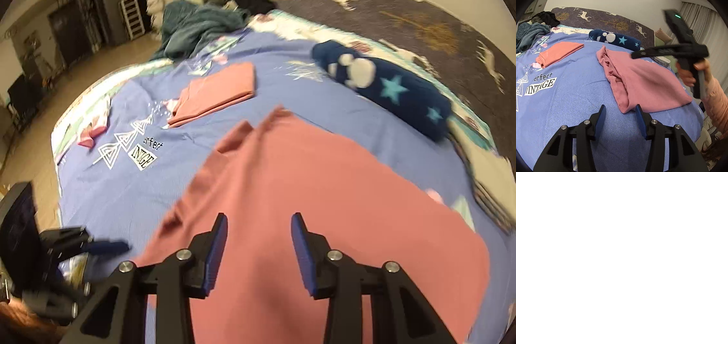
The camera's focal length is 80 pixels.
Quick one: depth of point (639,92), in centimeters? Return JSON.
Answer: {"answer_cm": 17.3}
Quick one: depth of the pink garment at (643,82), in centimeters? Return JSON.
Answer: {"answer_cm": 21.4}
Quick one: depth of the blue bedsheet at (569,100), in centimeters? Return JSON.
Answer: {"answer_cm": 11.7}
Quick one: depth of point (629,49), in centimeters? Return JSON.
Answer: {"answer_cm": 49.2}
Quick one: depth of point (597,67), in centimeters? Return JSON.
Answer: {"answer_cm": 19.9}
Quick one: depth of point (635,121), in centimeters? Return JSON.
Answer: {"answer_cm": 12.5}
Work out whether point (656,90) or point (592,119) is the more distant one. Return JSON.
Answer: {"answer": "point (656,90)"}
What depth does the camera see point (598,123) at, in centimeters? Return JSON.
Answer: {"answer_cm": 8.5}
